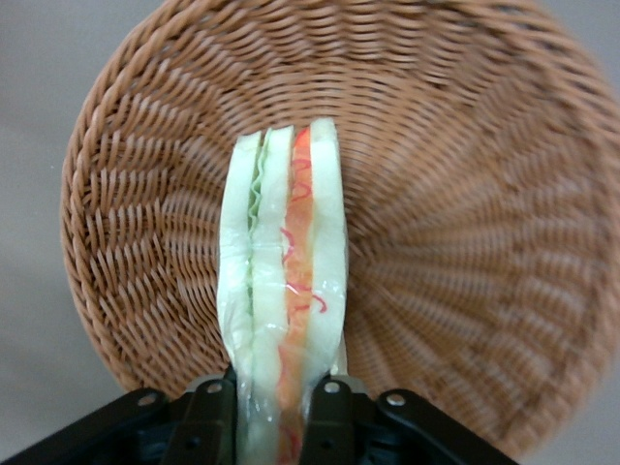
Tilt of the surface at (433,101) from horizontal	9°
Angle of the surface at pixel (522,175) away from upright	26°
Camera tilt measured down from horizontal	74°
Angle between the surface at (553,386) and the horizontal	58°
